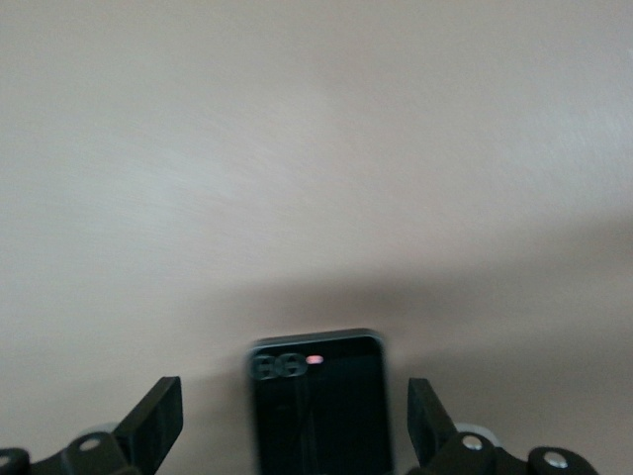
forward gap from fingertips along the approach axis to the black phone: 36 mm.
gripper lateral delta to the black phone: 9 mm right.
